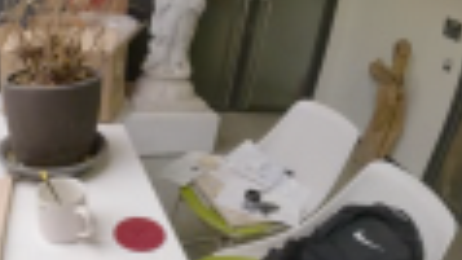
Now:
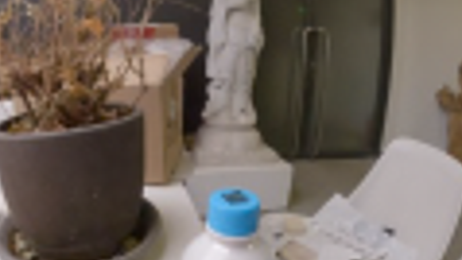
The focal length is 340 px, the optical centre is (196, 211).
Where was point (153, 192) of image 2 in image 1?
[103, 127]
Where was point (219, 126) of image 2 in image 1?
[156, 76]
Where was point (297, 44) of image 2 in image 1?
[239, 7]
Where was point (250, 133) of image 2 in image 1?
[183, 85]
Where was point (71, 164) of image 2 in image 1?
[60, 106]
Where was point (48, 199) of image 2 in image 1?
[43, 127]
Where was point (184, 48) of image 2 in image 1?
[132, 25]
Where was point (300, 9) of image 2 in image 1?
out of view
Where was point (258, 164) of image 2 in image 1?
[188, 112]
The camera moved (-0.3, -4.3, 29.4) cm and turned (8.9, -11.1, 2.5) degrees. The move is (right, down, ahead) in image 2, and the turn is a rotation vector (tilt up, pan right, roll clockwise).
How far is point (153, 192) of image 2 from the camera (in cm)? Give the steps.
Match in image 1: (103, 127)
Lens distortion: too large to triangulate
Depth ~ 71.4 cm
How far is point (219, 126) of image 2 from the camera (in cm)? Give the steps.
Match in image 1: (156, 76)
Lens distortion: too large to triangulate
Depth ~ 218.3 cm
